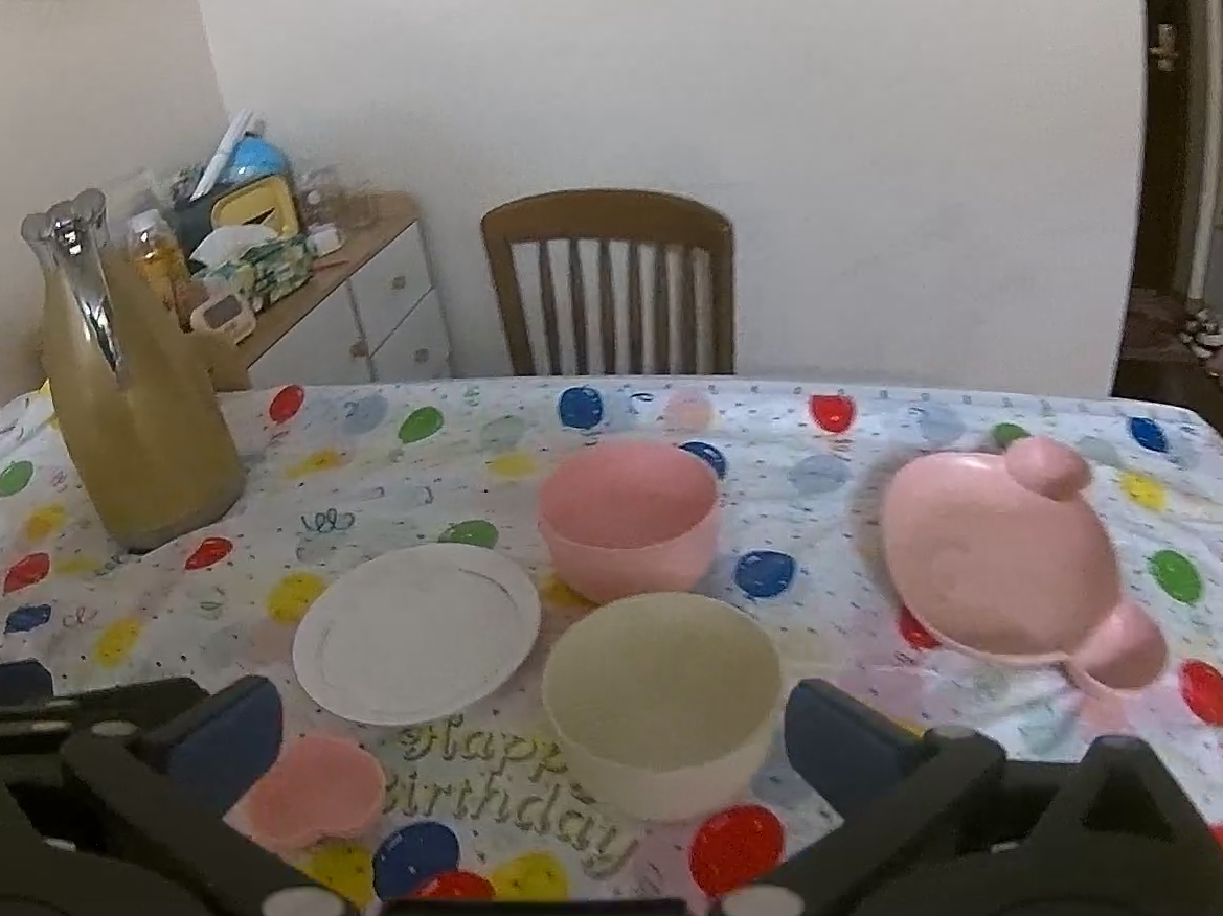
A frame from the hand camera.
Camera distance of the large white plate at [416, 633]?
A: 21 centimeters
B: 31 centimeters
C: 47 centimeters
C
need width of the large white plate at [416, 633]
A: 9 centimeters
B: 5 centimeters
C: 16 centimeters
D: 29 centimeters
C
What's the camera depth reading for the pink plate at [998, 552]?
A: 98 centimeters
B: 469 centimeters
C: 45 centimeters
D: 214 centimeters
C
